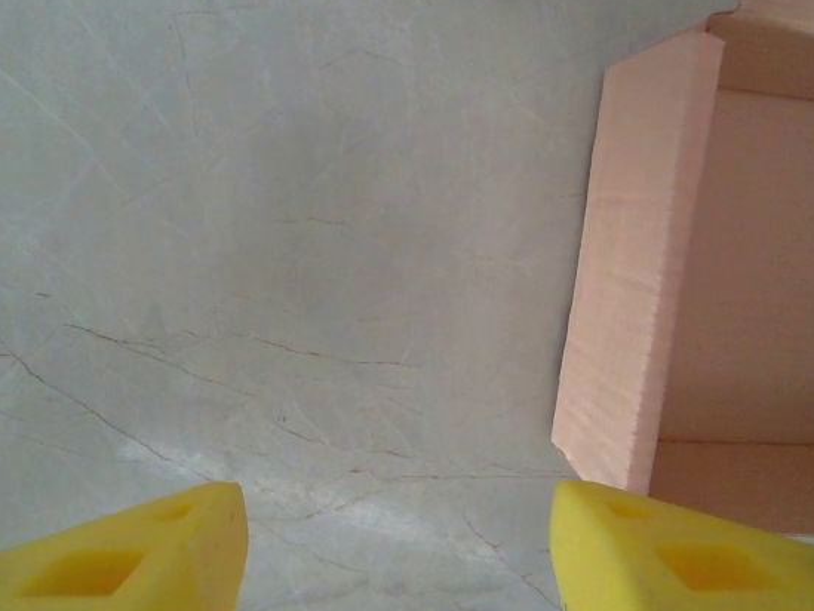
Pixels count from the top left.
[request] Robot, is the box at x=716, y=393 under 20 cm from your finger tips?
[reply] Yes
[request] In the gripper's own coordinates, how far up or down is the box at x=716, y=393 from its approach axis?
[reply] Down 3.0 cm
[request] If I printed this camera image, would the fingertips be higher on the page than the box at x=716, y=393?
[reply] No
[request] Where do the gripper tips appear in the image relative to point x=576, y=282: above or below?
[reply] Below
